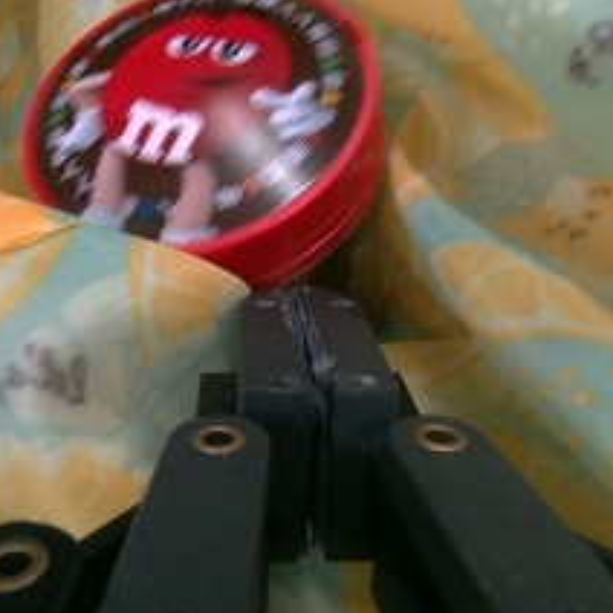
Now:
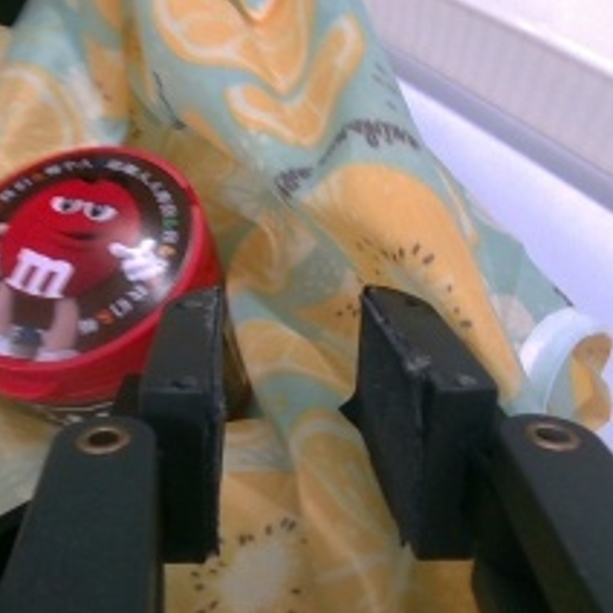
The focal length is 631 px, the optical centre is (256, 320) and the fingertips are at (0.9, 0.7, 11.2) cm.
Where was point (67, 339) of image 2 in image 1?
[202, 214]
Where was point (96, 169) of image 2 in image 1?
[226, 1]
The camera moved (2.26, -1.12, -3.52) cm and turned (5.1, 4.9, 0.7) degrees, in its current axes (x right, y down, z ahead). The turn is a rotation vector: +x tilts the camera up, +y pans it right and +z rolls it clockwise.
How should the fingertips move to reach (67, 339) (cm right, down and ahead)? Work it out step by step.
Match in image 1: (202, 214)
Lens distortion: small
With the camera's turn undone = (202, 214) rotated by (-5.1, -4.9, -0.7) degrees = (147, 271)
Disparity in x = 147 − 67 = 80 px
Pixels from centre = 147 − 256 = -109 px
Depth = (focal length × move right − pixels from centre × move ahead) / disparity = (631 × 2.26 − (-109) × (-3.52)) / 80 = (1426.06 − 383.68) / 80 = 1042.38 / 80 = 13.0 cm
Right of the camera = (x − centre x) × depth / focal length = (67 − 256) × 13.0 / 631 = -3.9 cm
Down from the camera = (y − centre y) × depth / focal length = (339 − 320) × 13.0 / 631 = 0.4 cm
Offset = (right, down, depth) − fingertips = (-3.9, 0.4, 13.0) − (0.9, 0.7, 11.2) = (-4.8, -0.3, 1.8) cm
Between the fingers? no
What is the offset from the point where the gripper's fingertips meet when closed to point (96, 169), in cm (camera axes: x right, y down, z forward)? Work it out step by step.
Match in image 1: (226, 1)
Lens distortion: small
With the camera's turn undone = (226, 1) rotated by (-5.1, -4.9, -0.7) degrees = (170, 67)
Disparity in y = 67 − 169 = -102 px
Pixels from centre = 67 − 320 = -253 px
Depth = (focal length × move down − pixels from centre × move ahead) / disparity = (631 × (-1.12) − (-253) × (-3.52)) / (-102) = (-706.72 − 890.56) / (-102) = -1597.28 / (-102) = 15.7 cm
Right of the camera = (x − centre x) × depth / focal length = (96 − 256) × 15.7 / 631 = -4.0 cm
Down from the camera = (y − centre y) × depth / focal length = (169 − 320) × 15.7 / 631 = -3.8 cm
Offset = (right, down, depth) − fingertips = (-4.0, -3.8, 15.7) − (0.9, 0.7, 11.2) = (-4.9, -4.5, 4.5) cm
Between the fingers? no
